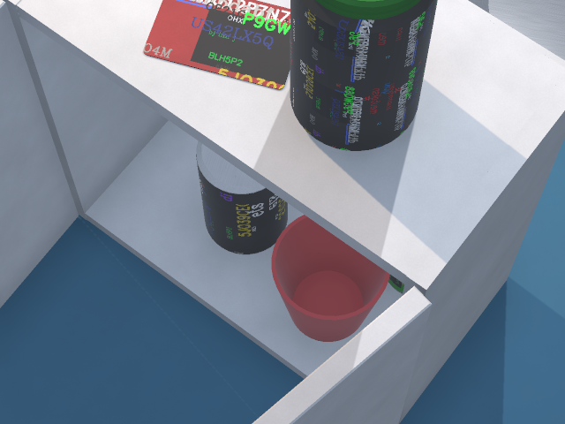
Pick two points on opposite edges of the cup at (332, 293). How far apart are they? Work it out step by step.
Real size ≈ 8.1 cm
Edge pixels: (273, 252), (366, 317)
Size in pixels = √((366 - 273)² + (317 - 252)²) = 113 px
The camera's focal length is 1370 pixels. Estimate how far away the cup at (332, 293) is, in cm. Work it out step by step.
Depth = focal length · real size / size in pixels = 1370 · 8.1 / 113 = 98.2 cm
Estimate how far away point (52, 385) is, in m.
1.047
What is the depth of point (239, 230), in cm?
103.0
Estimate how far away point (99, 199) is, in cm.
109.7
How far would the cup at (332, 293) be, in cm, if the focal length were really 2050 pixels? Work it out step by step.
Depth = focal length · real size / size in pixels = 2050 · 8.1 / 113 = 146.9 cm
